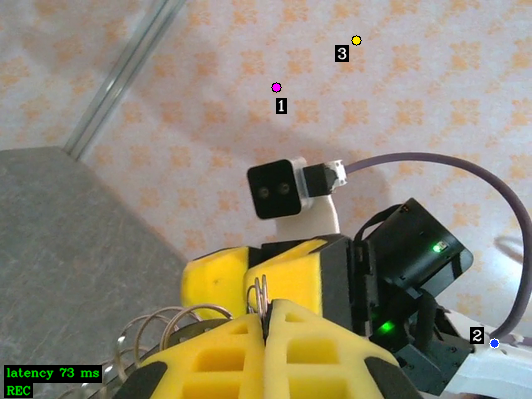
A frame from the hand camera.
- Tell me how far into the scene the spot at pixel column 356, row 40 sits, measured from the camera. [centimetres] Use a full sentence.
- The z-distance from the camera to the spot at pixel column 356, row 40 is 58.8 cm.
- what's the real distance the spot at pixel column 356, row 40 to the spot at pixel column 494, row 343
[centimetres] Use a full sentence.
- The actual distance between the spot at pixel column 356, row 40 and the spot at pixel column 494, row 343 is close to 51.2 cm.
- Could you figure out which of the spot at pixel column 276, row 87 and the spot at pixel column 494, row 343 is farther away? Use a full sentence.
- Looking at the spot at pixel column 276, row 87 and the spot at pixel column 494, row 343, the one further back is the spot at pixel column 276, row 87.
